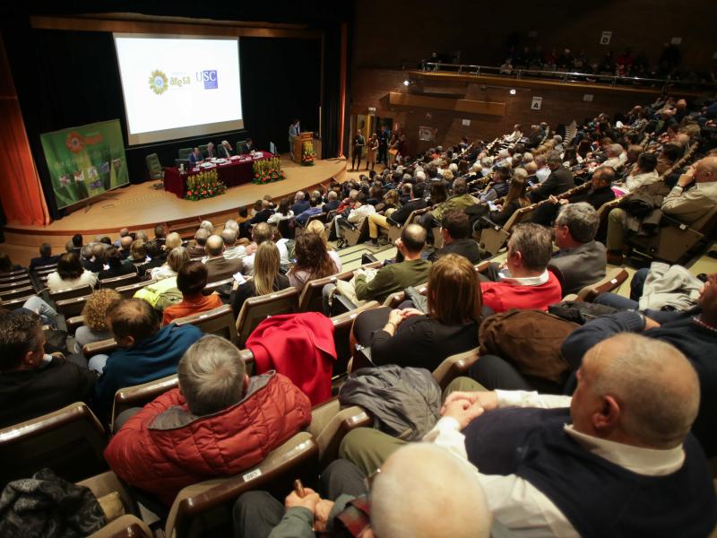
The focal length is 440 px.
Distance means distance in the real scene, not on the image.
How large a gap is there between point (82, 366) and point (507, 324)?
2.35 m

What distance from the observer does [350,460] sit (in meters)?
1.44

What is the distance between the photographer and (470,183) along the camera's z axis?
7.50m

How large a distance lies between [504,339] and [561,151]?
8.00 m

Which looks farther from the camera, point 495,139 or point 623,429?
point 495,139

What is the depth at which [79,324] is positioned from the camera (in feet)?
10.5

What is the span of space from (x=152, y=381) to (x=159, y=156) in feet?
37.8

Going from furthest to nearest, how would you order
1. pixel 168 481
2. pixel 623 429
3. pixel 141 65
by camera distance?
pixel 141 65 > pixel 168 481 > pixel 623 429

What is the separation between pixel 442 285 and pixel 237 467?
3.63 ft

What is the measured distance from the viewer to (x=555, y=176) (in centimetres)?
523

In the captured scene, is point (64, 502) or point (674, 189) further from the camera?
point (674, 189)

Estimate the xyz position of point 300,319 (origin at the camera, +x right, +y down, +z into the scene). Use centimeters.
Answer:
(-31, 27, 231)

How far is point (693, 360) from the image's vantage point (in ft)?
4.72

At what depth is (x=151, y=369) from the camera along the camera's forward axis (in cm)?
222

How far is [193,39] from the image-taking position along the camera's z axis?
1145 centimetres

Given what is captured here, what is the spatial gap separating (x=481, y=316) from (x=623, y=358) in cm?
105

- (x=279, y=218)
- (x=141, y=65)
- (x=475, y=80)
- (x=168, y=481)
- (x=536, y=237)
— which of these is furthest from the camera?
(x=475, y=80)

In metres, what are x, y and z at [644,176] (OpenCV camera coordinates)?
(3.26, -1.06, 5.08)

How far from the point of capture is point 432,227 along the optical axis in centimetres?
519

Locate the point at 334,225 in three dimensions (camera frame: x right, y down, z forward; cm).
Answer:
(-38, -69, 692)

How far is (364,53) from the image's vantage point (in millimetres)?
15036

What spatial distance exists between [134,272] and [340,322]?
3529mm

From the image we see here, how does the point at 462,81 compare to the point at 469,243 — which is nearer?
the point at 469,243
